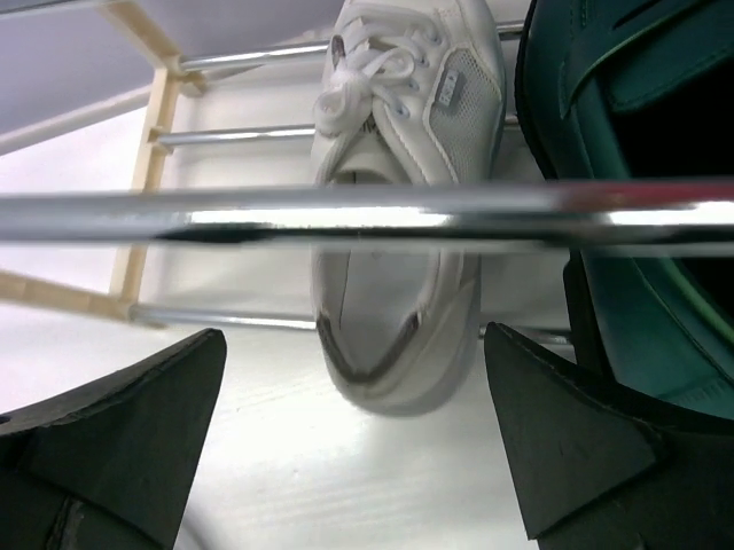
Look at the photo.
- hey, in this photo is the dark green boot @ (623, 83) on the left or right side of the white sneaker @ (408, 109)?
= right
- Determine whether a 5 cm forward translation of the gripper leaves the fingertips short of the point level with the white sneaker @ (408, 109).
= yes
